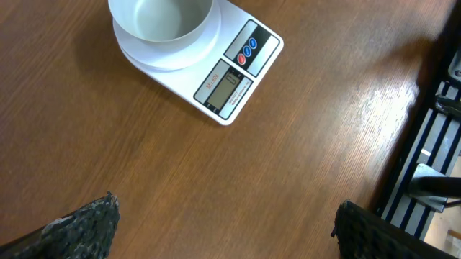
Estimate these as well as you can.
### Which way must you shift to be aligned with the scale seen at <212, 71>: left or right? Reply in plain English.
To grasp the scale seen at <212, 71>, the jaws have to slide left.

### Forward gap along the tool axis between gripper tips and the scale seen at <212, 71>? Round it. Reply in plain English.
The fingertips would come level with the scale seen at <212, 71> after a forward move of 10 inches.

